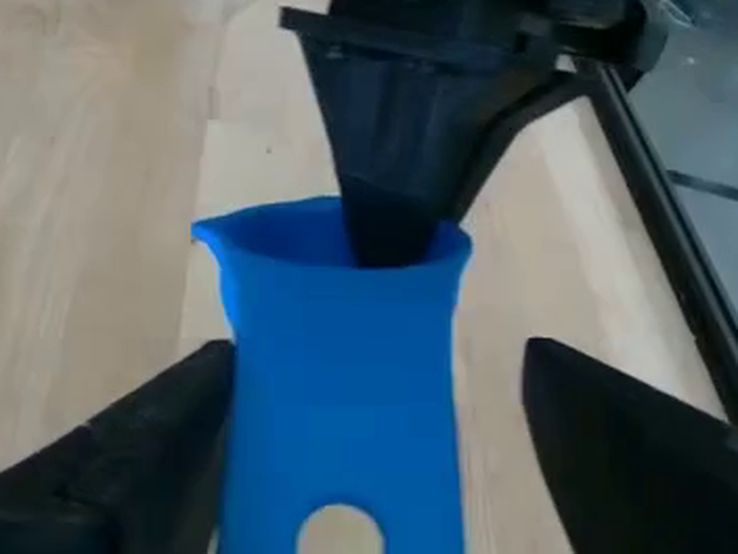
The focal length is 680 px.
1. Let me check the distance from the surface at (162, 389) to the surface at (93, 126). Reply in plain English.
That's roughly 12.0 inches.
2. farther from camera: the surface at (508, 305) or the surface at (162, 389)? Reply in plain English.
It's the surface at (508, 305).
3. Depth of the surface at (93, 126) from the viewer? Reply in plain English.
The camera is 13.6 inches from the surface at (93, 126).
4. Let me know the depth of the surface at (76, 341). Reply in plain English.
About 10.7 inches.
